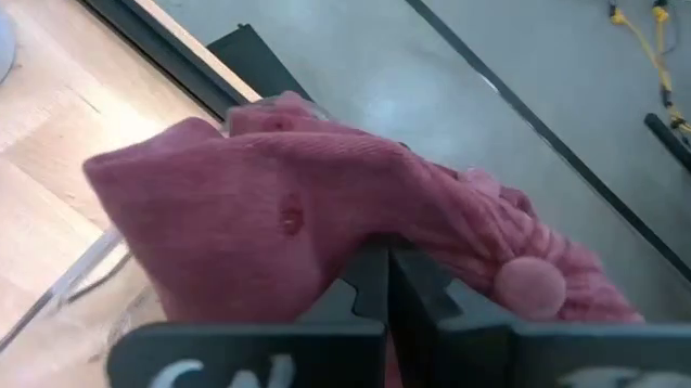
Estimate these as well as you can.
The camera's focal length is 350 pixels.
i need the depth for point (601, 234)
166.3 centimetres

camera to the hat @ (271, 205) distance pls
9.8 centimetres

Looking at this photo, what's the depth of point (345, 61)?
130.1 centimetres

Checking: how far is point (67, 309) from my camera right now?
19.1 centimetres

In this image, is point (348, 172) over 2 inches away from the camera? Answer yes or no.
yes

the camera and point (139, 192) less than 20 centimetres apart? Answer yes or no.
yes

